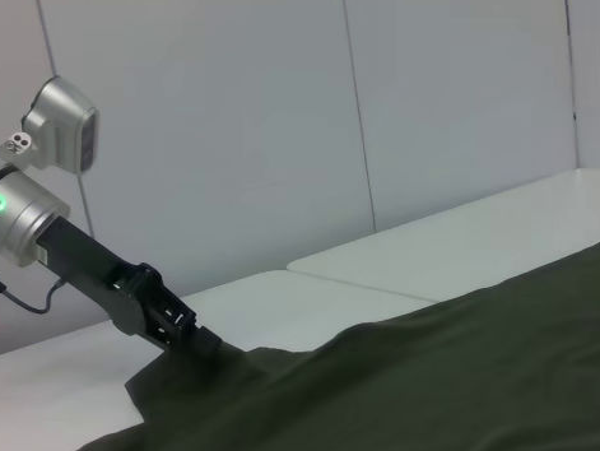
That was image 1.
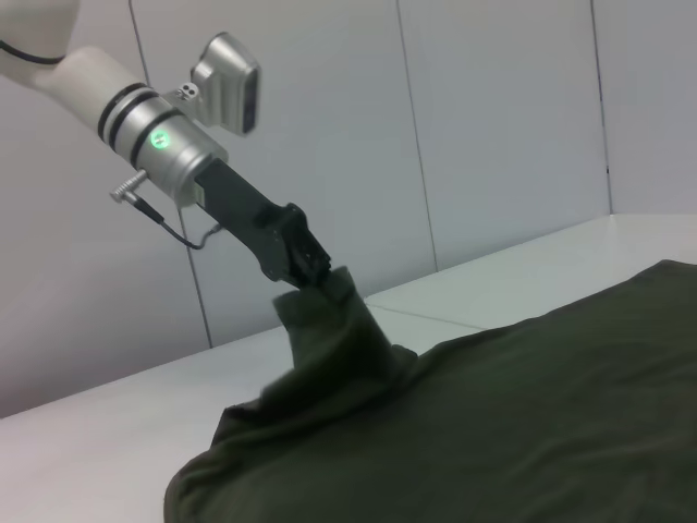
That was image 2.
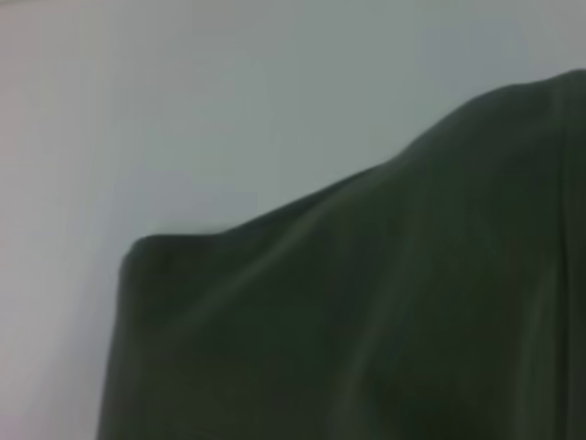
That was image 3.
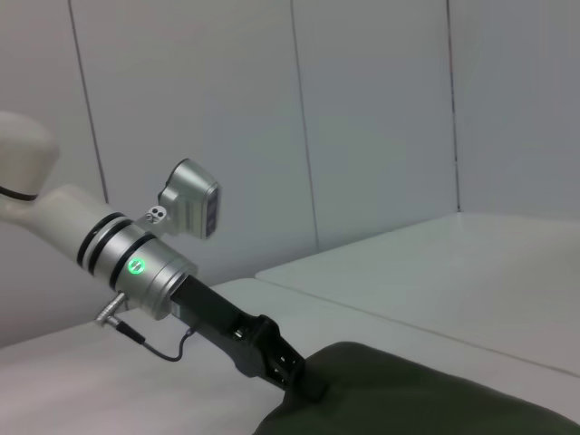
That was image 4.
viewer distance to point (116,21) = 850 millimetres
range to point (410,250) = 1029 millimetres
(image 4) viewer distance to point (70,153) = 838 millimetres
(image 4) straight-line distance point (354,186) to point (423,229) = 185 millimetres
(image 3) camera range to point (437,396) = 292 millimetres
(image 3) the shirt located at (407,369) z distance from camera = 302 millimetres
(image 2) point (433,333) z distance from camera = 744 millimetres
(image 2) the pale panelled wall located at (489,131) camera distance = 1108 millimetres
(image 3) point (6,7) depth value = 648 millimetres
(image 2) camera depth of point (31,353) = 796 millimetres
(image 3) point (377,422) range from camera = 300 millimetres
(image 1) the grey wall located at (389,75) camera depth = 1073 millimetres
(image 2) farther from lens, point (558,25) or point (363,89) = Point (558,25)
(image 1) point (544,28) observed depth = 1204 millimetres
